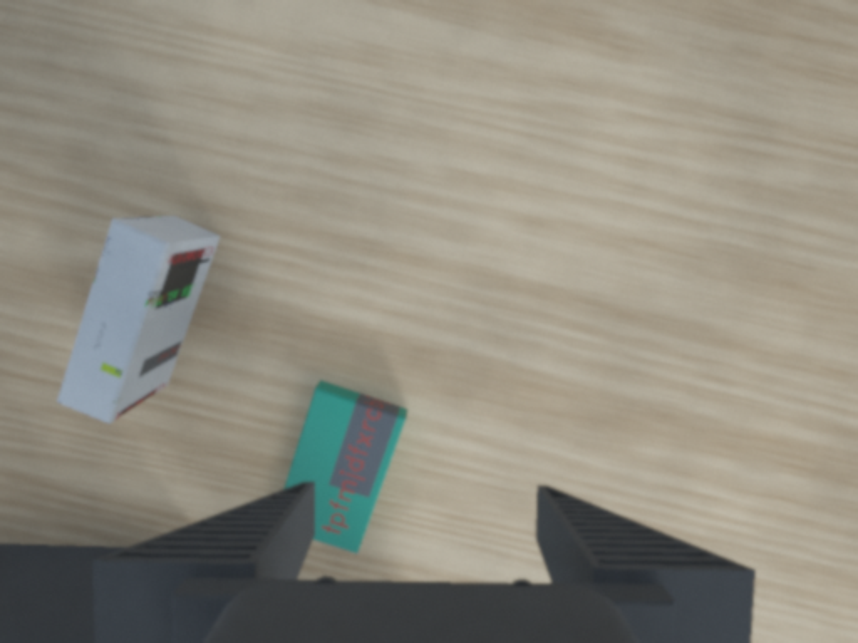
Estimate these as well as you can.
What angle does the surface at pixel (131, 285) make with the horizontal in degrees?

0

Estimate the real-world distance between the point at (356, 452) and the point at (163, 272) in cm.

9.0

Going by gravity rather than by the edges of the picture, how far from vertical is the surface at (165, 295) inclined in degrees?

0

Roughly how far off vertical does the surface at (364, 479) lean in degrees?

90

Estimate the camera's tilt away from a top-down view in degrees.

13

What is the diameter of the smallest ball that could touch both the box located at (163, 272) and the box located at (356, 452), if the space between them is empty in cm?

5.2

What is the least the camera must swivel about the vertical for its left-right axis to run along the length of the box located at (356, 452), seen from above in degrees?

71

